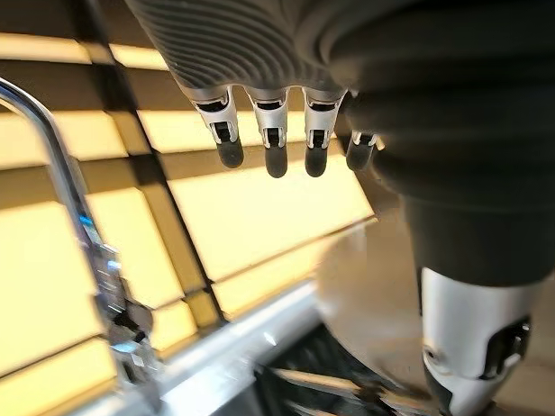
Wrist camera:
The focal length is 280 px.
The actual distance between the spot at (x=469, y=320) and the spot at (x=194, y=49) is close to 10.6 cm.
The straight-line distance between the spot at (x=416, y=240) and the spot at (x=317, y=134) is 11.3 cm.
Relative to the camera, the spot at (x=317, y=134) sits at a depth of 17.2 cm.
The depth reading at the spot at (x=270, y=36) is 7.0 cm.
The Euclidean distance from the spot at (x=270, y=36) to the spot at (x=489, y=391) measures 12.7 cm.
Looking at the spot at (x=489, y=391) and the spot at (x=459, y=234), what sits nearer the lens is the spot at (x=459, y=234).
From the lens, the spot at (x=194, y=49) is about 8.0 cm away.
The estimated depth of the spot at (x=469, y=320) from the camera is 7.5 cm.
